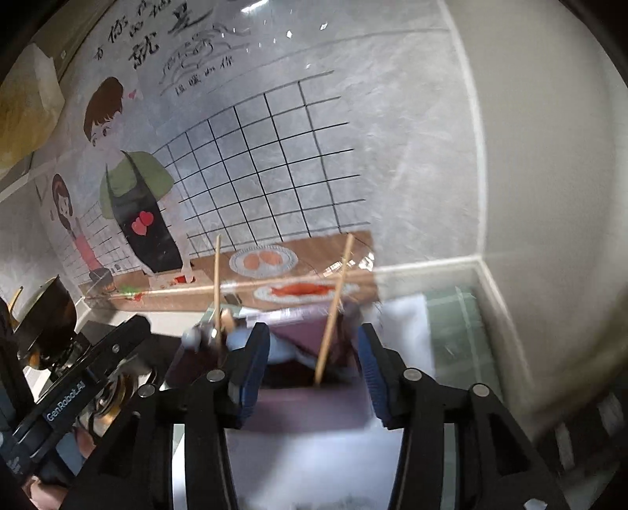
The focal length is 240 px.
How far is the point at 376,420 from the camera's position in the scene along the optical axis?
0.203m

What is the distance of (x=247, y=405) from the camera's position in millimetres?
72

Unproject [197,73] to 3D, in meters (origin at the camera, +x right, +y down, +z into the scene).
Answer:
(-0.143, -0.238, 0.200)

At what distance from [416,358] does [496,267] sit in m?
0.143

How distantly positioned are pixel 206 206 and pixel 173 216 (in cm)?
7.7

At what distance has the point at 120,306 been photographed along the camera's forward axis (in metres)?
0.570

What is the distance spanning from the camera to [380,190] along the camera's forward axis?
25.8cm

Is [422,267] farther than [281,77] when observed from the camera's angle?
Yes

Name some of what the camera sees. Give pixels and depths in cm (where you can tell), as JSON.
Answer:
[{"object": "holder", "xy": [310, 404], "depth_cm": 15.9}, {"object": "dark pot", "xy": [47, 317]}]

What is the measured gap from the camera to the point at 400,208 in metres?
0.265

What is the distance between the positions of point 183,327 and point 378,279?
0.381 meters

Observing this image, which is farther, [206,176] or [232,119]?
[206,176]

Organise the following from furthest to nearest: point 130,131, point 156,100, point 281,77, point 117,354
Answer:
point 130,131
point 156,100
point 281,77
point 117,354

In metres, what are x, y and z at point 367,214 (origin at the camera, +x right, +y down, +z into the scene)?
(0.065, -0.062, 0.279)

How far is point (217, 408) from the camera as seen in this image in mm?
64

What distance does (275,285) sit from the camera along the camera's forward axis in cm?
36.6

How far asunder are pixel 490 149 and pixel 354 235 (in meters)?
0.196

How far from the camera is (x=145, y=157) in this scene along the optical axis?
28.2cm
